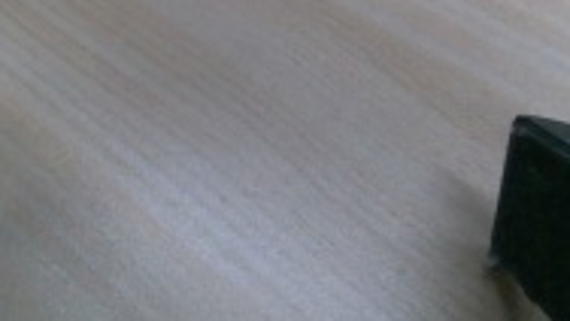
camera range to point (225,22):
13 centimeters
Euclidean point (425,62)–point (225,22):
4 centimeters
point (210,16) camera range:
13 centimeters
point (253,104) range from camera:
12 centimeters
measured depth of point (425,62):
13 centimeters
